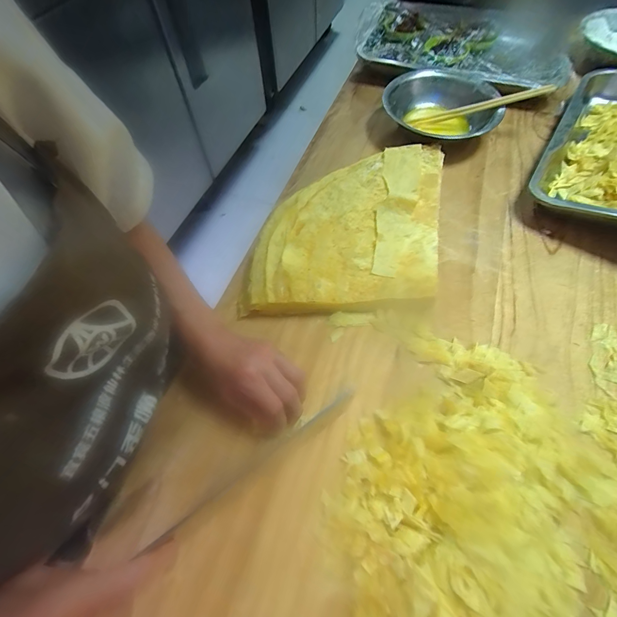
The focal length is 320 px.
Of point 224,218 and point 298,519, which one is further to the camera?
point 224,218

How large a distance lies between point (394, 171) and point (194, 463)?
457 mm

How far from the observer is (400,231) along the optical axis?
1.396 feet

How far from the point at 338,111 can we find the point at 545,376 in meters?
0.548

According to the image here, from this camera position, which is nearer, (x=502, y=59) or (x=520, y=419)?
(x=520, y=419)

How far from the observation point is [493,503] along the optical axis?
0.898ft

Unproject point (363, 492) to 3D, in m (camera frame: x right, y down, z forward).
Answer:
(0.052, 0.172, 0.304)

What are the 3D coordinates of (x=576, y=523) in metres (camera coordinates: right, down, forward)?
(0.247, 0.198, 0.298)

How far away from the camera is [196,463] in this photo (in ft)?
1.057

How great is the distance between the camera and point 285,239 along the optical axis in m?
0.413

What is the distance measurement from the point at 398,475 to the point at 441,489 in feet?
0.123

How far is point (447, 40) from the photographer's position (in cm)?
62.4

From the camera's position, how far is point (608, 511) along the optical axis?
0.978 ft

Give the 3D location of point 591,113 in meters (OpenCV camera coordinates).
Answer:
(0.511, -0.351, 0.584)

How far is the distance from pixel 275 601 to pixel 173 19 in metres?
1.501

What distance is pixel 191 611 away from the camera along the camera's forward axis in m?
0.274

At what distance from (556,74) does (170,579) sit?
2.965 feet

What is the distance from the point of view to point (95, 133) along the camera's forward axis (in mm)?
214

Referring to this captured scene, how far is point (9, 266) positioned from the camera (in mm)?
135

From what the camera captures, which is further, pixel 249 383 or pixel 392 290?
pixel 392 290

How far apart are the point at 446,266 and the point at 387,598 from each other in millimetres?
362

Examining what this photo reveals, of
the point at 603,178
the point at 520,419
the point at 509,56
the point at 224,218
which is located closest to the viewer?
the point at 520,419

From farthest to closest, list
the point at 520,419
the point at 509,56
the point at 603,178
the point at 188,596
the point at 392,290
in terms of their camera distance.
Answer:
1. the point at 509,56
2. the point at 603,178
3. the point at 392,290
4. the point at 520,419
5. the point at 188,596
